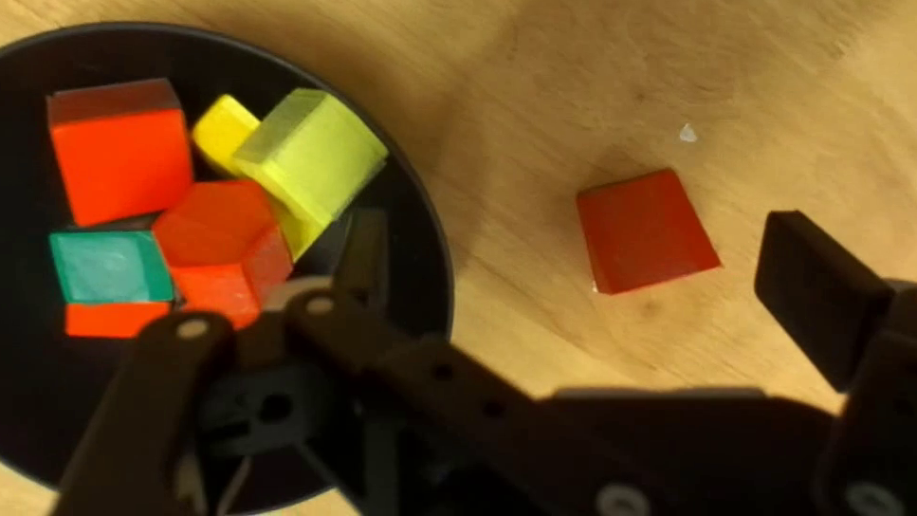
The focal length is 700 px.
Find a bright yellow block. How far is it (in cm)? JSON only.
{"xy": [227, 125], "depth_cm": 23.5}
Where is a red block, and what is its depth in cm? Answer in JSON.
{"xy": [644, 232], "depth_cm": 25.5}
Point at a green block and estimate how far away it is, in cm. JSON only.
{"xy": [113, 270], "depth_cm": 22.8}
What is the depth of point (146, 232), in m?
0.223
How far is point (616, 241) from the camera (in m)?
0.255
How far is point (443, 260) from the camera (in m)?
0.216
